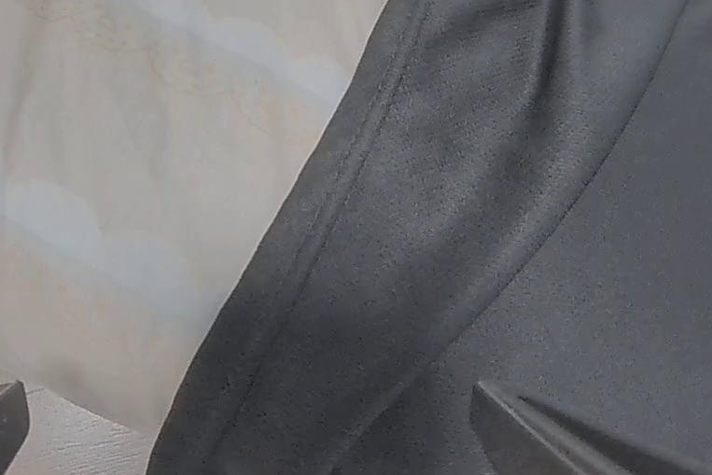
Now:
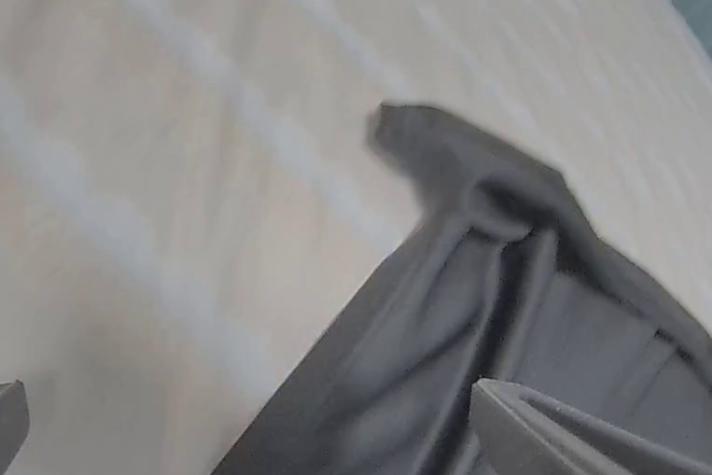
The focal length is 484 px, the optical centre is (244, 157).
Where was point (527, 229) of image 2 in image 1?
out of view
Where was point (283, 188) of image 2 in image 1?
out of view
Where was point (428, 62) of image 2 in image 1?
out of view
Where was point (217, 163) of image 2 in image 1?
out of view
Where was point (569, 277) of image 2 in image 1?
out of view
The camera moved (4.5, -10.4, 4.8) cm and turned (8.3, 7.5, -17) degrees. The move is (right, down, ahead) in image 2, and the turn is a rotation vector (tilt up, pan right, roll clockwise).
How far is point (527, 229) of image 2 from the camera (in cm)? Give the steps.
Match in image 1: out of view, so can't triangulate
Estimated depth ~ 20.6 cm
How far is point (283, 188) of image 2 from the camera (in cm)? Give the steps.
Match in image 1: out of view, so can't triangulate
Estimated depth ~ 18.0 cm
